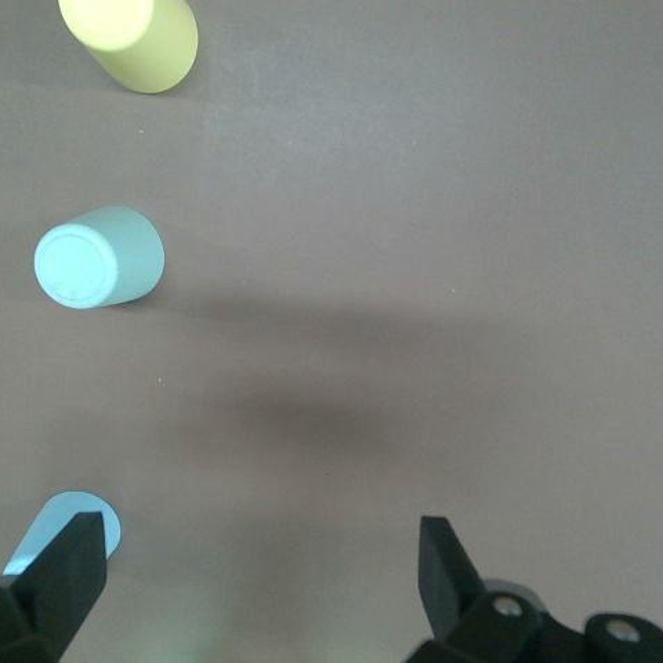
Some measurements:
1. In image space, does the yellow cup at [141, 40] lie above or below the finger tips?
above
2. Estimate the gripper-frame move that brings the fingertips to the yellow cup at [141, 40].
left 8.6 cm, up 21.9 cm and forward 18.7 cm
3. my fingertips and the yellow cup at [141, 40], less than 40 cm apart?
yes
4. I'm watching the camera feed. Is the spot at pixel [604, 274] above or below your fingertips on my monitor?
above
